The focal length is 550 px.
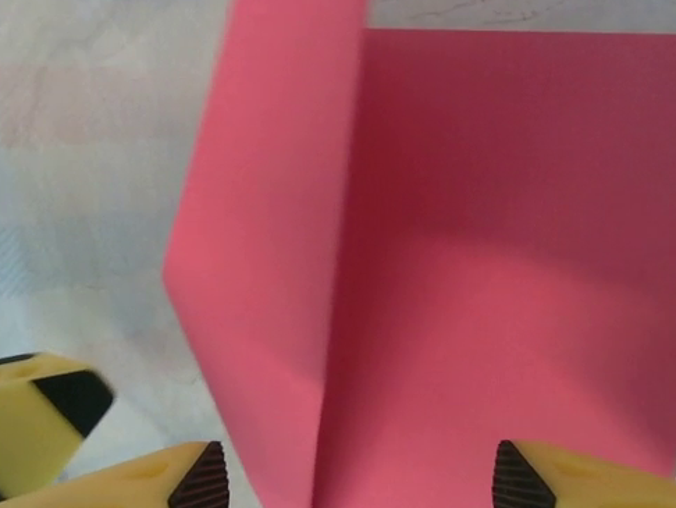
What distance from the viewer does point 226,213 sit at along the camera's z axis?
0.605ft

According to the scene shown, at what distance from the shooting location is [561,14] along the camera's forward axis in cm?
9.7

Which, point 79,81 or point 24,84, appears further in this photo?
point 24,84

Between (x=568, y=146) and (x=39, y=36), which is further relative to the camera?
(x=39, y=36)

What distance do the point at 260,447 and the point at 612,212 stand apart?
5.91 inches

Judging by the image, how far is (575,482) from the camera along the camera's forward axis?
2.78 inches

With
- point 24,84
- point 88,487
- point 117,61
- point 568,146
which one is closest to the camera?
point 88,487

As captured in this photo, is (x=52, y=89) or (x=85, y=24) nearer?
(x=85, y=24)

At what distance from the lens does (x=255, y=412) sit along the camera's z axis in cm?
19.6

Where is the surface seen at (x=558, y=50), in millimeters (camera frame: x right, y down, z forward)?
(40, -37, 98)

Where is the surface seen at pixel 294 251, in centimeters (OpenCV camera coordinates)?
(-1.3, -0.1, 16.3)

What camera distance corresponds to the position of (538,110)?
0.338 ft

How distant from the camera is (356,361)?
0.500 ft

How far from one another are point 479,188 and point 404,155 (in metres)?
0.021

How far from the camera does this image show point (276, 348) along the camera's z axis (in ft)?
0.586

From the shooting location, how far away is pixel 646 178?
9.2cm

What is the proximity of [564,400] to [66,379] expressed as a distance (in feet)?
0.537

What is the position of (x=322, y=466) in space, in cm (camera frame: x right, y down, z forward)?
(-0.5, 6.8, 17.4)

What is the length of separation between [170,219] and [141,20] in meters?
0.075

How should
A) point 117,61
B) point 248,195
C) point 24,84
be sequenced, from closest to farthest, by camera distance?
point 248,195
point 117,61
point 24,84

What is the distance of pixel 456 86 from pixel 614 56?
1.25 inches

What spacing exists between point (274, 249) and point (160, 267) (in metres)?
0.084

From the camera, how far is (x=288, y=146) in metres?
0.156
